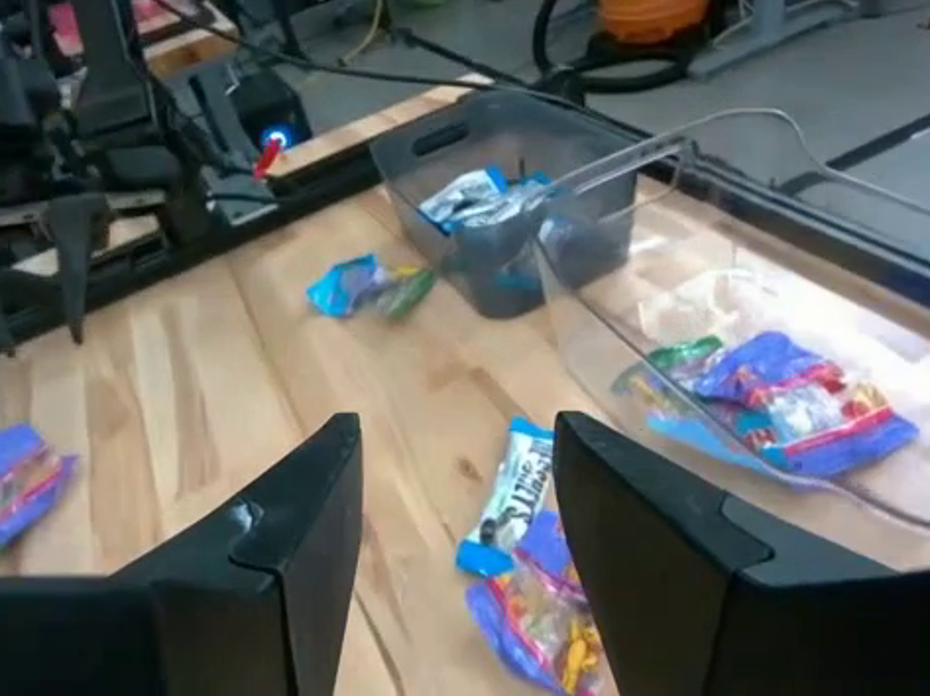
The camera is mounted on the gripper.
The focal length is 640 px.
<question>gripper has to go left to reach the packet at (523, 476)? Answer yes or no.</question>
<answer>no</answer>
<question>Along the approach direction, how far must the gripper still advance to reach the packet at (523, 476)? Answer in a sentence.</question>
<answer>Only counting the approach direction, the packet at (523, 476) is forward of the fingertip plane by 188 mm.</answer>
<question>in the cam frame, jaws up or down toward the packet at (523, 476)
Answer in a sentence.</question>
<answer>Aiming the end effector at the packet at (523, 476) requires, in the camera image, a move down.</answer>
